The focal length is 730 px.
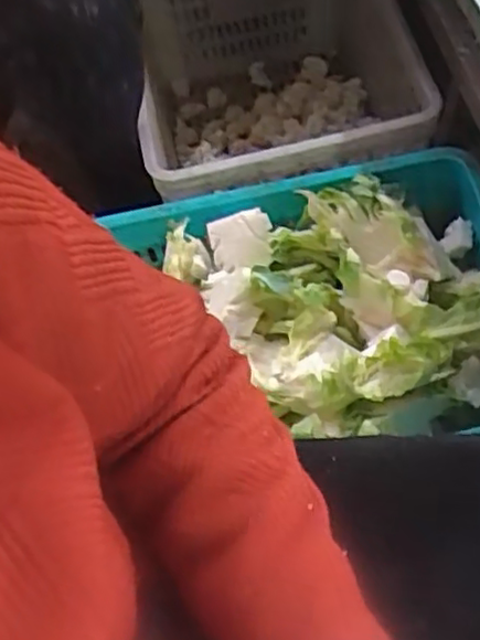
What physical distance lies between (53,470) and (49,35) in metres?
0.631

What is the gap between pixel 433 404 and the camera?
2.219ft

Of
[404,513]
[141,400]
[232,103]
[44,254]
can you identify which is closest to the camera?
[44,254]

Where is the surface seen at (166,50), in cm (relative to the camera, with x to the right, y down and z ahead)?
(-11.0, -42.0, 125.7)

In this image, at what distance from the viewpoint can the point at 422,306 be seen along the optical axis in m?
0.680

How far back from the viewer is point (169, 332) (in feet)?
1.137

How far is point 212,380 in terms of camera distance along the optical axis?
37.0 centimetres

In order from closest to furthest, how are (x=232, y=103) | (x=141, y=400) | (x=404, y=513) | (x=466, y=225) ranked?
(x=141, y=400), (x=404, y=513), (x=466, y=225), (x=232, y=103)

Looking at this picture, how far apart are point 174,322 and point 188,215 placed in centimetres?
47.8

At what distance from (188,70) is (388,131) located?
0.543 metres

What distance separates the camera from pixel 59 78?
81.4 cm

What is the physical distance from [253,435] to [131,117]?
0.619 m

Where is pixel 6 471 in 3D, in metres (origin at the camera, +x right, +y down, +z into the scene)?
(-0.073, 0.049, 0.237)

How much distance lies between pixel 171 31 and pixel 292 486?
104.8cm

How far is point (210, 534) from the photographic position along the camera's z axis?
34.6 cm

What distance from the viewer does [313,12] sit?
4.042ft

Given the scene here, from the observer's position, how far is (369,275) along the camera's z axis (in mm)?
702

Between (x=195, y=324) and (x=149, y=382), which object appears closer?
(x=149, y=382)

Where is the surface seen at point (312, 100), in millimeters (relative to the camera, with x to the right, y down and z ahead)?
(115, -328, 1164)

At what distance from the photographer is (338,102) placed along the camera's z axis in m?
1.147

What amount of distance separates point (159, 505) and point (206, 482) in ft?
0.100

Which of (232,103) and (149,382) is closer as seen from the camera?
(149,382)

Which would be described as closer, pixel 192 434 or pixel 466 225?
pixel 192 434
